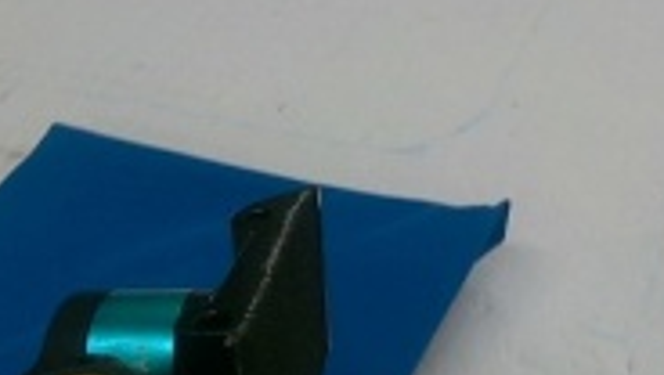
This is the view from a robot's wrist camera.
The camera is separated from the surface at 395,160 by 26.6cm.
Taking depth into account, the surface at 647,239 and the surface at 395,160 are 8.8cm apart.
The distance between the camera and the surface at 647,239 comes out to 21.7cm.
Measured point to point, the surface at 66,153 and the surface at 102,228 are 4.9cm apart.
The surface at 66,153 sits 29.8cm from the camera.
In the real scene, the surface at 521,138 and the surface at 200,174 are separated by 10.8cm, point to point.
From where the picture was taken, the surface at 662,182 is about 23.3cm away.
